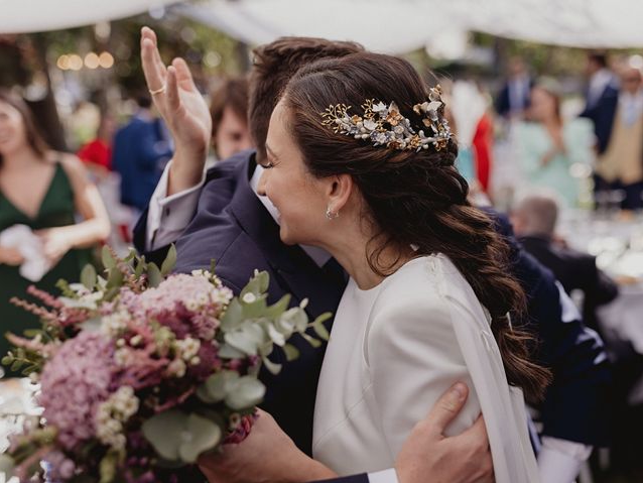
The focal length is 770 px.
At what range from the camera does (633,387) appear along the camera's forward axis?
4218 millimetres

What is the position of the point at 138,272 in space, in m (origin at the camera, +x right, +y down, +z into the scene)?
(-0.36, 0.06, 1.51)

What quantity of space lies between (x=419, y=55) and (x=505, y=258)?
31914 mm

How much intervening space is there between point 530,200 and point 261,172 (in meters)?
2.67

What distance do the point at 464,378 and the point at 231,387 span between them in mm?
516

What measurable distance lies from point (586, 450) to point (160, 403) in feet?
5.32

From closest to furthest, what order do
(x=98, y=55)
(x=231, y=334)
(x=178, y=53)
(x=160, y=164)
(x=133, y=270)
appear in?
(x=231, y=334)
(x=133, y=270)
(x=160, y=164)
(x=98, y=55)
(x=178, y=53)

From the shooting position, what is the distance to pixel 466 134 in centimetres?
765

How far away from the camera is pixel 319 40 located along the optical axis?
7.65 ft

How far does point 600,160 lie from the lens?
923 cm

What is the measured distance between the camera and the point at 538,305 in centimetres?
218

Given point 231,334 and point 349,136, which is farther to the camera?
point 349,136

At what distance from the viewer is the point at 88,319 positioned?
1297mm

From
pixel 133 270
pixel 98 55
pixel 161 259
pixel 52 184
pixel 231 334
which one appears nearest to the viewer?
pixel 231 334

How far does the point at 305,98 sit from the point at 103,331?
2.52ft

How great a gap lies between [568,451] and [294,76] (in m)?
1.43

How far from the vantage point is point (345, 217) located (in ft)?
5.78

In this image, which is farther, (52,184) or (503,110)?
(503,110)

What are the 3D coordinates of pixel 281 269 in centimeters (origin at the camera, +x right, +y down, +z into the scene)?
(-10, 7, 184)

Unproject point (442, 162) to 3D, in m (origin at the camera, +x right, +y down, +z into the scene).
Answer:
(0.28, -0.18, 1.79)

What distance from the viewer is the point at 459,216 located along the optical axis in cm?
178

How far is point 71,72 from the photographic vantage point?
33.5m
